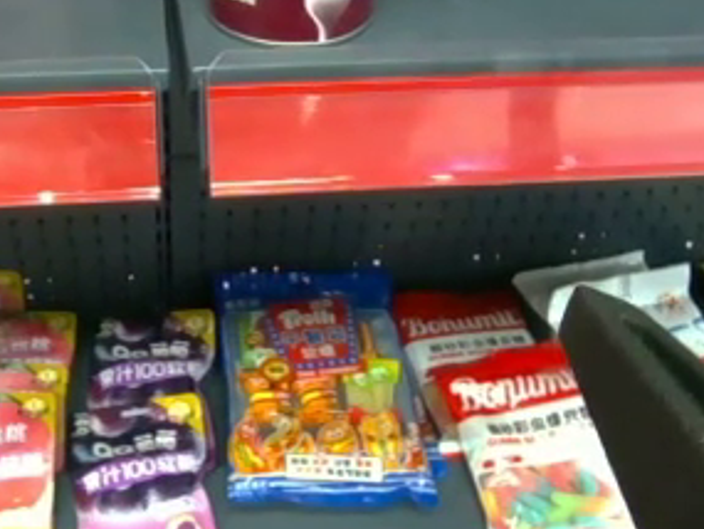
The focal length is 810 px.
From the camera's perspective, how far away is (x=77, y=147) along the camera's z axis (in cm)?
32.0

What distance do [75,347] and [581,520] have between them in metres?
0.45

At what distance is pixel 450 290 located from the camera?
2.803 feet

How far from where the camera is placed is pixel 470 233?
0.84 metres

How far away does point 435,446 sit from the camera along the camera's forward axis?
69.4 centimetres

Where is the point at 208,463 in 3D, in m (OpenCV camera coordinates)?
(-0.116, 0.162, 0.646)

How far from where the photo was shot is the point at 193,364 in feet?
2.31

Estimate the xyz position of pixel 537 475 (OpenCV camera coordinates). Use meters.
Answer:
(0.146, 0.172, 0.682)

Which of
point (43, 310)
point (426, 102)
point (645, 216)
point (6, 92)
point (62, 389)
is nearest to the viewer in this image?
point (6, 92)

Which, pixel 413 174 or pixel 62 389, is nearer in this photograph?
pixel 413 174

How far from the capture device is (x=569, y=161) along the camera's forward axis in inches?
14.52

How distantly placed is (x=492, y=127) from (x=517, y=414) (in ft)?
1.31

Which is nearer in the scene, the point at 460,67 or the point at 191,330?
the point at 460,67

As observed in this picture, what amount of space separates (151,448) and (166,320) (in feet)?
0.46

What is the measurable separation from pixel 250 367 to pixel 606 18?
1.361ft

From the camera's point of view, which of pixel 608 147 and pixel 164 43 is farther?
pixel 608 147

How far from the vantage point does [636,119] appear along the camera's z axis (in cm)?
36.7

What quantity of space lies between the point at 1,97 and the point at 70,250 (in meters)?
0.47

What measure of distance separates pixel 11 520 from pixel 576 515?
44.2cm

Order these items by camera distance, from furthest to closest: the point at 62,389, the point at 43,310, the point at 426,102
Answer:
the point at 43,310
the point at 62,389
the point at 426,102

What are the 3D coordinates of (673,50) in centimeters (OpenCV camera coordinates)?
(12.4, -8.3, 36.2)

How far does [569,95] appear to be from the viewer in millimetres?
356

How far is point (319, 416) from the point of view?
0.67m
